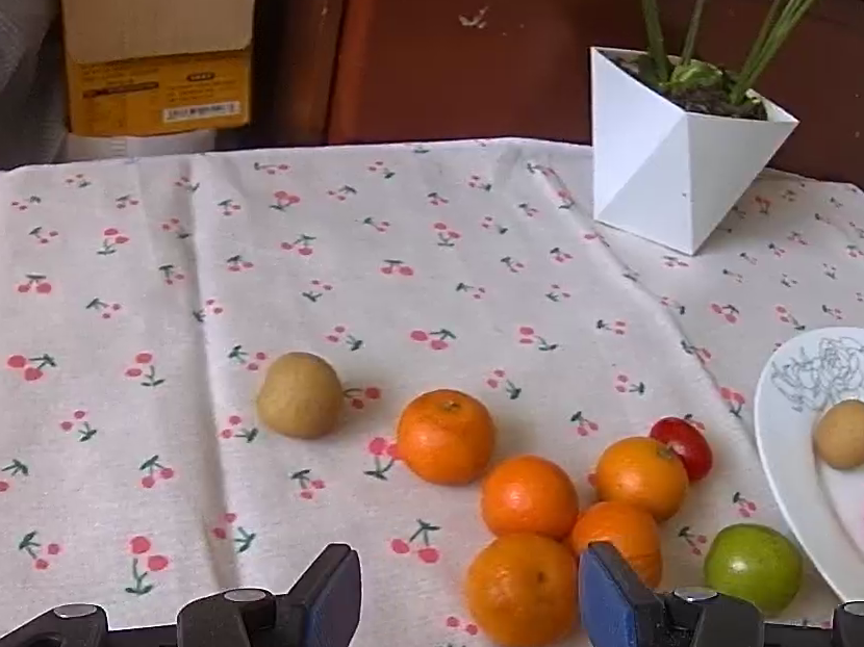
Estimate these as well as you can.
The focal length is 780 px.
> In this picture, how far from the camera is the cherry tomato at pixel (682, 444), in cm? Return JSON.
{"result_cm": 27.0}
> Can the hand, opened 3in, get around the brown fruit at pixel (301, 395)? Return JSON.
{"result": true}
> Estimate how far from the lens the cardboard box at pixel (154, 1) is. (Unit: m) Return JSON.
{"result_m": 0.409}
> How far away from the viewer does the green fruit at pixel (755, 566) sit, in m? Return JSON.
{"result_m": 0.224}
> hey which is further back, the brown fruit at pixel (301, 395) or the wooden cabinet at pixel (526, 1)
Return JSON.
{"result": "wooden cabinet"}
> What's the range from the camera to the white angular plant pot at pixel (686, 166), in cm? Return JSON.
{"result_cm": 35.6}
